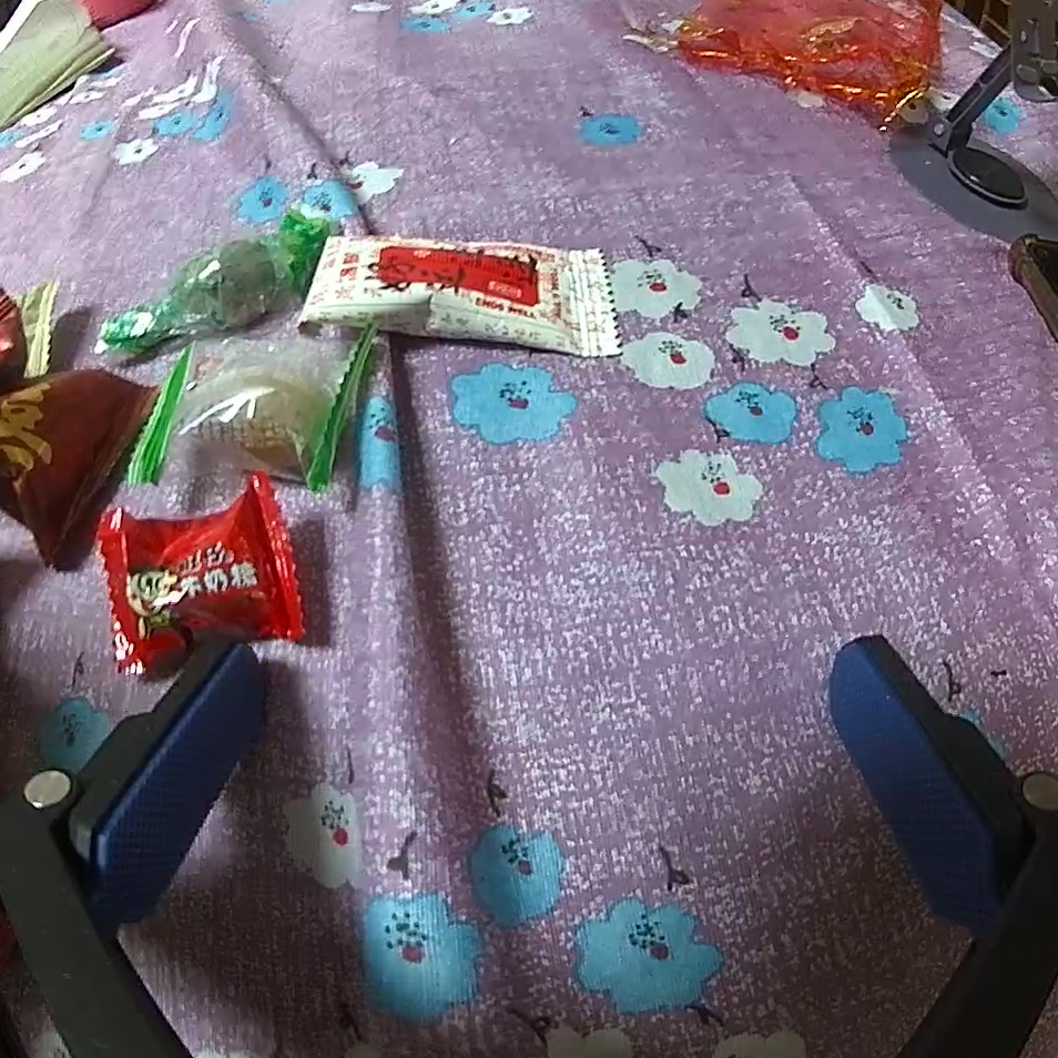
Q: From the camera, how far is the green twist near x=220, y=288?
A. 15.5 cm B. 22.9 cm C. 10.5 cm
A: A
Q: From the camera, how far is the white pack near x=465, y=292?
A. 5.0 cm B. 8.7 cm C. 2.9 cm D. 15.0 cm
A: D
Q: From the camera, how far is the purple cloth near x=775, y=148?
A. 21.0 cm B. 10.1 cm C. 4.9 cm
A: A
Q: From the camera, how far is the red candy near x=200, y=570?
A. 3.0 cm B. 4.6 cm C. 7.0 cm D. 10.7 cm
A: D
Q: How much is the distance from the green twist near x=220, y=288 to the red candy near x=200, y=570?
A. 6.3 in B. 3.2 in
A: B
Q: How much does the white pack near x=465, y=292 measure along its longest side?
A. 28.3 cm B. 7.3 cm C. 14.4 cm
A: B
